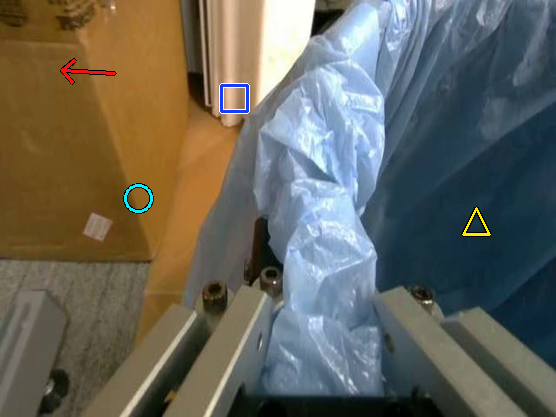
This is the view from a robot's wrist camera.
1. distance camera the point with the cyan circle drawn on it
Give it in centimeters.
39.3
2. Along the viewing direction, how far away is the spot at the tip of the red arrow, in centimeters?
27.0
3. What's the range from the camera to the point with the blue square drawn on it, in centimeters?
61.8
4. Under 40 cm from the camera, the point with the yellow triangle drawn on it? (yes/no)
yes
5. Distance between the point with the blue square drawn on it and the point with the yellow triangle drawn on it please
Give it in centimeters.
51.1
